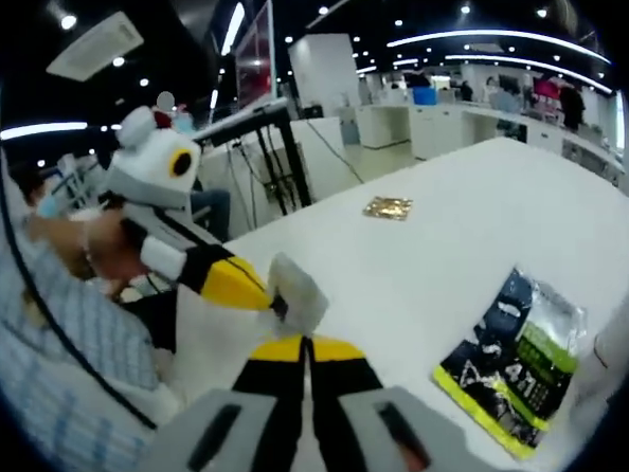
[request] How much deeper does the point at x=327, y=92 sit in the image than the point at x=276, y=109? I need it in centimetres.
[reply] 314.8
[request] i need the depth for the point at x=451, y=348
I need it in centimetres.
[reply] 12.9
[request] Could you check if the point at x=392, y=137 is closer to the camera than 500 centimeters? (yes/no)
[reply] Yes
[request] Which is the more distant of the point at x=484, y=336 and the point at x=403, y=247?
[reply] point at x=403, y=247
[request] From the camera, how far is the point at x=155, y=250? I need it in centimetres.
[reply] 11.6
